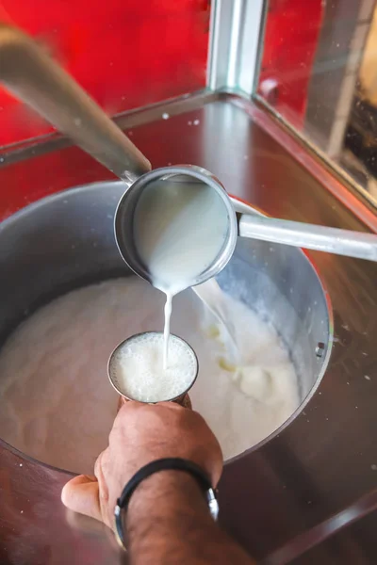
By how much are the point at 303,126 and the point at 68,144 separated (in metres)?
0.40

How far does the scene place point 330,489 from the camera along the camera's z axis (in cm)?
57

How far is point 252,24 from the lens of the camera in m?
0.93

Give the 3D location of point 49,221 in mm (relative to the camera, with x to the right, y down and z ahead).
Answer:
(-216, -94, 869)

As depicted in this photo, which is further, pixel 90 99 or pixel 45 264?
pixel 45 264

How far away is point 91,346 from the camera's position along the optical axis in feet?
2.99

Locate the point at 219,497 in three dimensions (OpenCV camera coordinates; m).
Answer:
(0.03, 0.21, 0.55)

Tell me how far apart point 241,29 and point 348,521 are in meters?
0.78

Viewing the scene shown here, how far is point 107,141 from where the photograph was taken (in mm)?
538

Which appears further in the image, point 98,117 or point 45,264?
point 45,264

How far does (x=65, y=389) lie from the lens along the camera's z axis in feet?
2.78

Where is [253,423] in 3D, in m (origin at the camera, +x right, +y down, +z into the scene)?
(0.09, 0.20, 0.78)

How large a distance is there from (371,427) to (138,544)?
1.01 ft

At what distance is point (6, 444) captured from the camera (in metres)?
0.60

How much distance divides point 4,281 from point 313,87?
62cm

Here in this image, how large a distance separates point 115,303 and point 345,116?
0.50m

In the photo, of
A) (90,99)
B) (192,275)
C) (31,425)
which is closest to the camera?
(90,99)

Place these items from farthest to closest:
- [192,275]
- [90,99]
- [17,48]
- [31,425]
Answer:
[31,425] → [192,275] → [90,99] → [17,48]

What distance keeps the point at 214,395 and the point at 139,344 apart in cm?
22

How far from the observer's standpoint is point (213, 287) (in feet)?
3.13

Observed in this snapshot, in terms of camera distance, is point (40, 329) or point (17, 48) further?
point (40, 329)

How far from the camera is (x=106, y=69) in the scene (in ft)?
2.96

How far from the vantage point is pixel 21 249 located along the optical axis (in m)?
0.85
